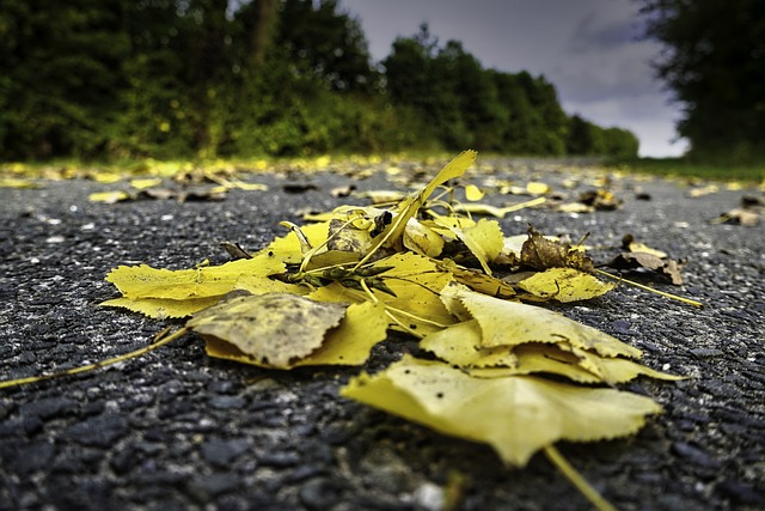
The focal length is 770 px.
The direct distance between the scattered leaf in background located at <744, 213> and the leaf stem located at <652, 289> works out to 35.7 cm.
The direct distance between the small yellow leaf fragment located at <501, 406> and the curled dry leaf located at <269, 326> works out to 7.3 cm.
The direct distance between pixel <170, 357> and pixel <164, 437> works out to 4.2 cm.
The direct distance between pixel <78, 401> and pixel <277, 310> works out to 5.9 cm.
